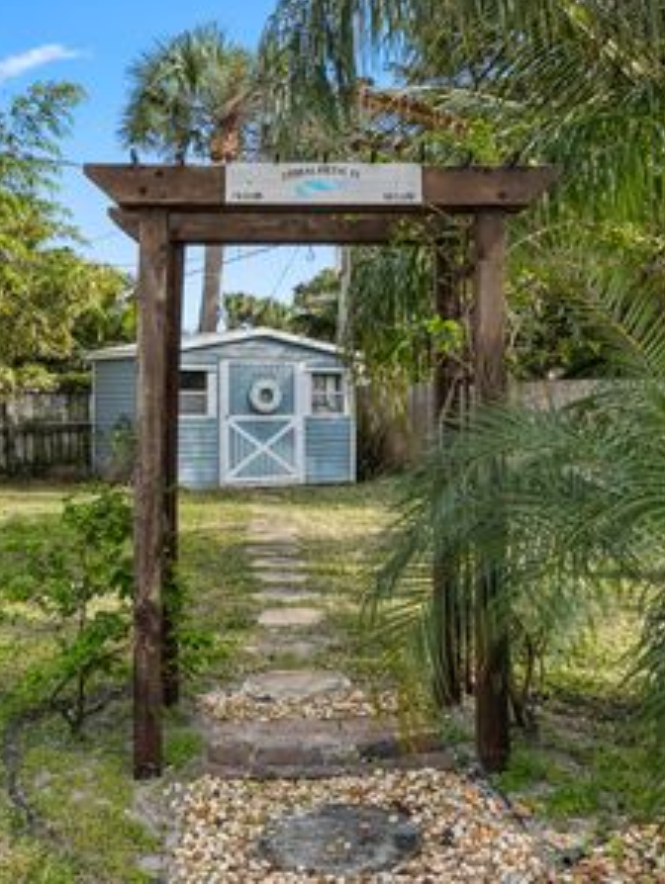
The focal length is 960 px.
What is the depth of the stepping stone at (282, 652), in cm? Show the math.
Edge pixels: (249, 650), (325, 652)
Physical size: about 37.7 cm
Size in the image = sqrt((325 - 249)^2 + (652 - 650)^2) = 76 px
Distance = focal length * physical size / size in the image = 960 * 37.7 / 76 = 476.2 cm
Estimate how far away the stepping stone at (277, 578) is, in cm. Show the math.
Edge pixels: (253, 576), (308, 577)
Physical size: about 37.7 cm
Size in the image = sqrt((308 - 253)^2 + (577 - 576)^2) = 55 px
Distance = focal length * physical size / size in the image = 960 * 37.7 / 55 = 658.0 cm
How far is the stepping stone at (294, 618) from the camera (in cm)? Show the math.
Edge pixels: (257, 618), (323, 615)
Physical size: about 37.4 cm
Size in the image = sqrt((323 - 257)^2 + (618 - 615)^2) = 66 px
Distance = focal length * physical size / size in the image = 960 * 37.4 / 66 = 544.0 cm
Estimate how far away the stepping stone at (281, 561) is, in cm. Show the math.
Edge pixels: (250, 561), (306, 563)
Physical size: about 41.9 cm
Size in the image = sqrt((306 - 250)^2 + (563 - 561)^2) = 56 px
Distance = focal length * physical size / size in the image = 960 * 41.9 / 56 = 718.3 cm
